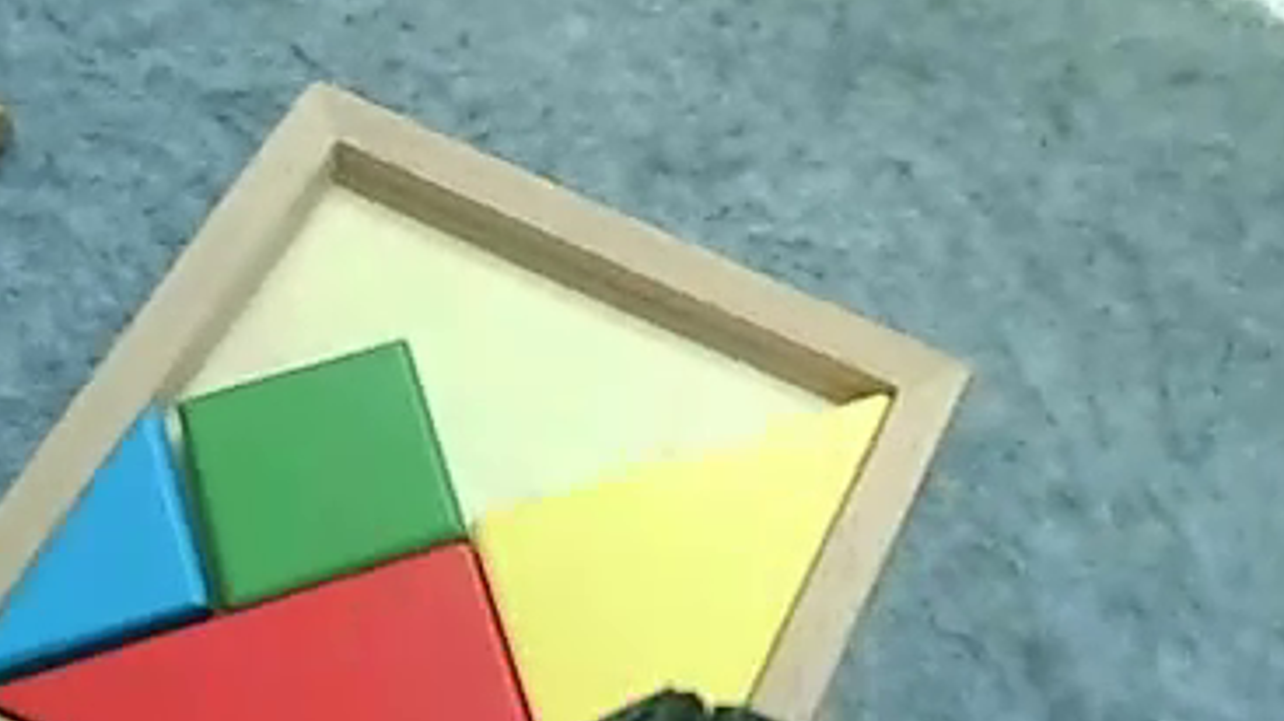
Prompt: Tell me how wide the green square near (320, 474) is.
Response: Roughly 3.4 centimetres.

